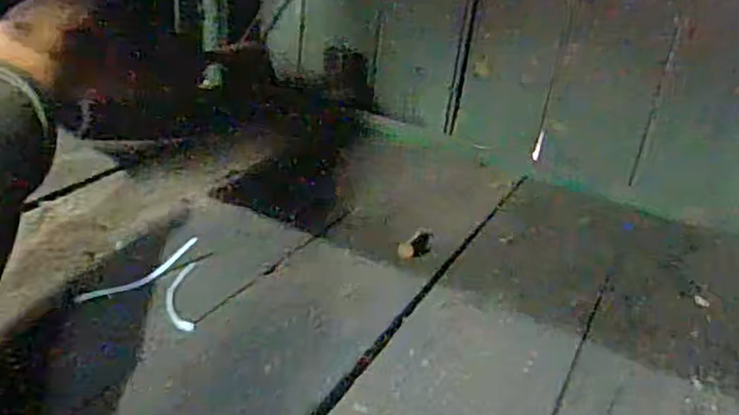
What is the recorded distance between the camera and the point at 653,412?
333 millimetres

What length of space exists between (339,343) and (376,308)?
1.55 inches

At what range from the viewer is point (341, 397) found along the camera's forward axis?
1.051ft

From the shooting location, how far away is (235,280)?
40.2cm

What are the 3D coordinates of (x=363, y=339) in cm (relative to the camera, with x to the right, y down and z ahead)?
(-0.3, 7.1, 36.0)

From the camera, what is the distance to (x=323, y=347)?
0.352m

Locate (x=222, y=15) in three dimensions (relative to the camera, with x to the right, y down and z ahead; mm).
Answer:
(-153, -201, 696)

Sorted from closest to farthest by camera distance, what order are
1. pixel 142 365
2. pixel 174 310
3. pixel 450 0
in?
1. pixel 142 365
2. pixel 174 310
3. pixel 450 0

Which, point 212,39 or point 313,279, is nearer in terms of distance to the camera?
point 313,279

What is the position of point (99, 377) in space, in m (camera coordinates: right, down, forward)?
(-0.123, 0.078, 0.304)

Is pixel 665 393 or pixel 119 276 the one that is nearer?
pixel 665 393

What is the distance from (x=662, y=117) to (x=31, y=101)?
495 mm

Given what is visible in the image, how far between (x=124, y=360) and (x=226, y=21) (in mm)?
466

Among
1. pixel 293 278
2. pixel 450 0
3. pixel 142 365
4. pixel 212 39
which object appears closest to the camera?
pixel 142 365

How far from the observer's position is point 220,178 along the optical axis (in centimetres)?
53.6

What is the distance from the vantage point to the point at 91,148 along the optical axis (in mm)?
554

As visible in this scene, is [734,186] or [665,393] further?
[734,186]

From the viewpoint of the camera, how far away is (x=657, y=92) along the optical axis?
57.7 cm

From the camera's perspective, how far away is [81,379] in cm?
30.0

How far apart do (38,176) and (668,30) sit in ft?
1.611

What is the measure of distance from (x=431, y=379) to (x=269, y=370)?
0.267 feet

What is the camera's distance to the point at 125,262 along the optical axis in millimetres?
420

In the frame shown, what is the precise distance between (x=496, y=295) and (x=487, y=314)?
22mm
